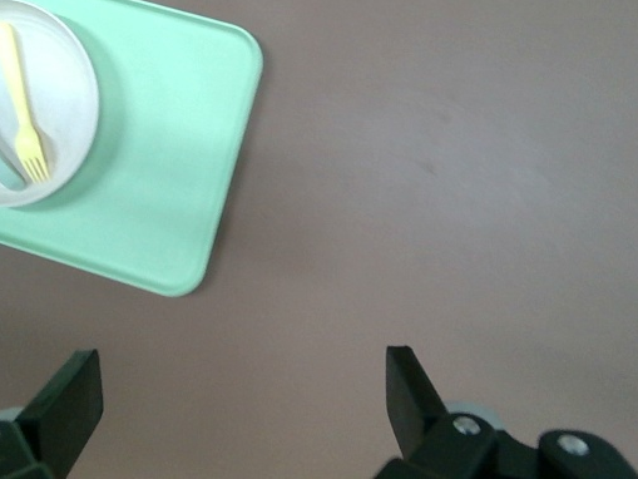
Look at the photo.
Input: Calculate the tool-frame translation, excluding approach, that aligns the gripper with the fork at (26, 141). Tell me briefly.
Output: Go 22.9 centimeters to the left and 6.2 centimeters up.
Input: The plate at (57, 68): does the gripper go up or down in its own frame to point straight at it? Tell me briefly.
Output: It's up.
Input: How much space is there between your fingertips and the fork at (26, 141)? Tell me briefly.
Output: 39.6 centimeters in a straight line.
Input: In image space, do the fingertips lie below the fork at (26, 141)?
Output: Yes.
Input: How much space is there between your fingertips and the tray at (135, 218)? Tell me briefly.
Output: 33.5 centimeters in a straight line.
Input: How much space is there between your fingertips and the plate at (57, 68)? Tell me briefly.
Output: 40.3 centimeters in a straight line.
